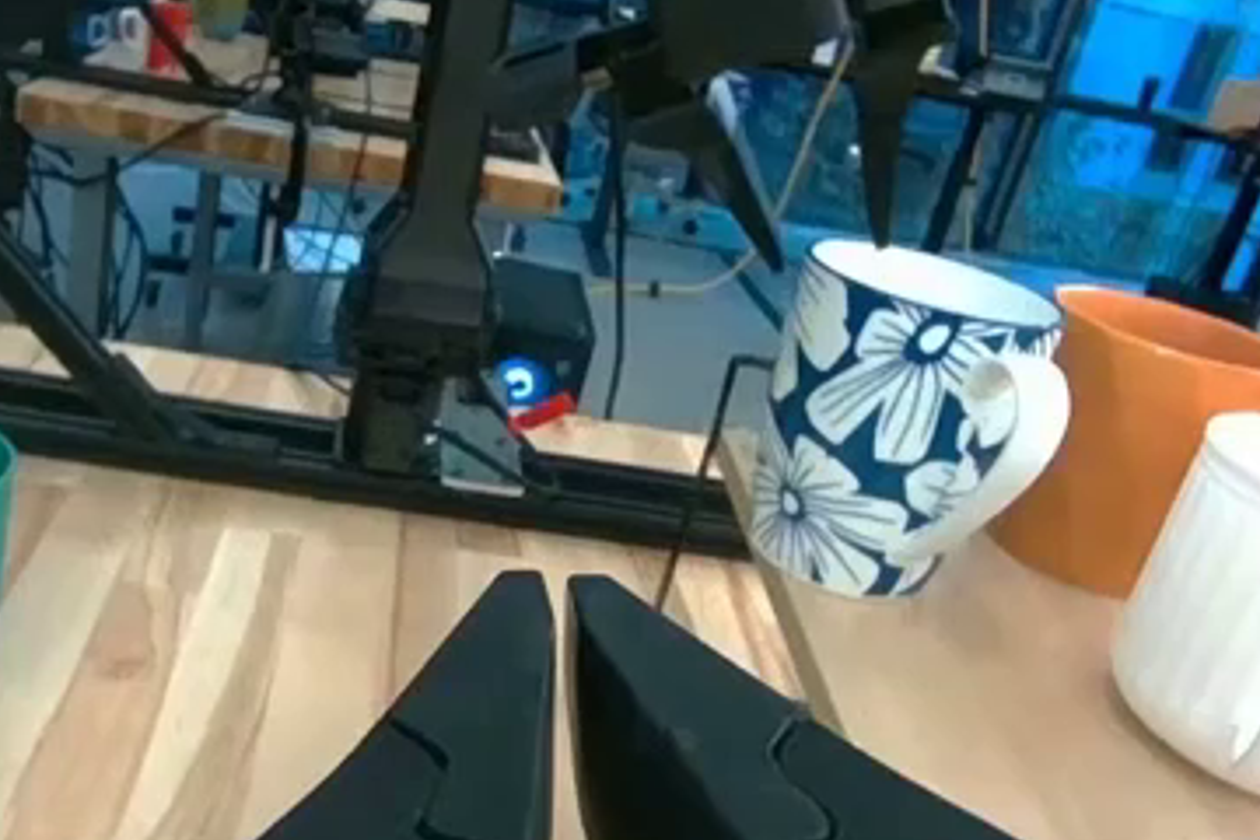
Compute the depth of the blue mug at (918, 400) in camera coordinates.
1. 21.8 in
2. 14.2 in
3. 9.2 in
2.
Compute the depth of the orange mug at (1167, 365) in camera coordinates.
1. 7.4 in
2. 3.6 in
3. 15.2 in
3.
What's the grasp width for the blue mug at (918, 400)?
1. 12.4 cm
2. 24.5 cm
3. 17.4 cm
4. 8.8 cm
4.
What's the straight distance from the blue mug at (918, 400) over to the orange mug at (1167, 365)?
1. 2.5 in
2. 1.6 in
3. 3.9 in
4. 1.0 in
3.
